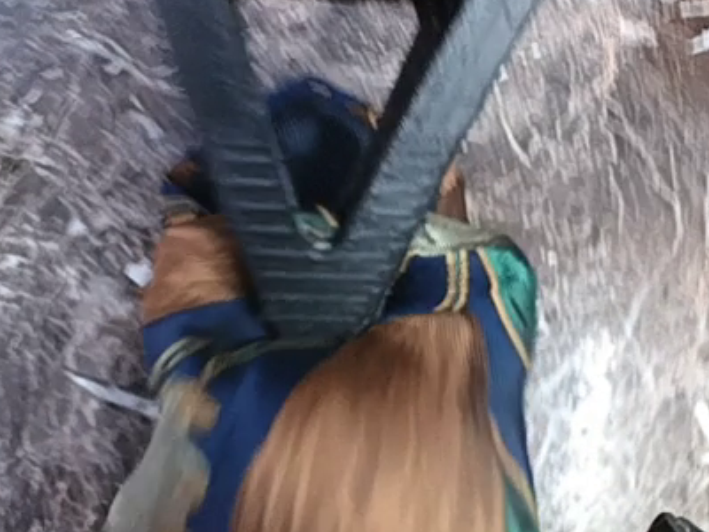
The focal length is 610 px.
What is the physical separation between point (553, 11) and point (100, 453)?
0.201 meters

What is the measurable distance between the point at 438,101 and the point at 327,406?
0.043 metres

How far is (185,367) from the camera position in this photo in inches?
3.51

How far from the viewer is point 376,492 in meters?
0.072

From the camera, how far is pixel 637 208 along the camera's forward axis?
0.161 meters

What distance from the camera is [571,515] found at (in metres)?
0.124

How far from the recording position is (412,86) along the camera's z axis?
0.083 meters

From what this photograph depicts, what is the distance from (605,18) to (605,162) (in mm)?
70

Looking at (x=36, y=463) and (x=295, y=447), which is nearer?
(x=295, y=447)

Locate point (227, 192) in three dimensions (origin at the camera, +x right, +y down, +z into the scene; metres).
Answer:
(-0.018, -0.010, 0.083)

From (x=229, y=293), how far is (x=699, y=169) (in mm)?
152

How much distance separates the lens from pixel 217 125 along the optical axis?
7.8 centimetres

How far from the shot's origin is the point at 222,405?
0.083 metres

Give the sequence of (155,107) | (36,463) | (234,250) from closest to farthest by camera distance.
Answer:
(234,250) → (36,463) → (155,107)

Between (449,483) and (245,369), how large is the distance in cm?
3.3

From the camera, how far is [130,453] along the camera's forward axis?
0.423ft

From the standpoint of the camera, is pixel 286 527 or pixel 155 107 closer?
pixel 286 527

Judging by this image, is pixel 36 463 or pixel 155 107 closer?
pixel 36 463

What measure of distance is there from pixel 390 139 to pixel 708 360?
11.3 centimetres

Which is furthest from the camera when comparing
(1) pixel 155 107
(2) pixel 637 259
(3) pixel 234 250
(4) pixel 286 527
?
(1) pixel 155 107

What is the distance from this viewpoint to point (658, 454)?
0.130 metres

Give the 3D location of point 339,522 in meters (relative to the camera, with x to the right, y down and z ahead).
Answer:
(-0.002, 0.031, 0.070)

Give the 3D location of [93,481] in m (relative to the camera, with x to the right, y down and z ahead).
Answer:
(-0.060, 0.050, 0.126)
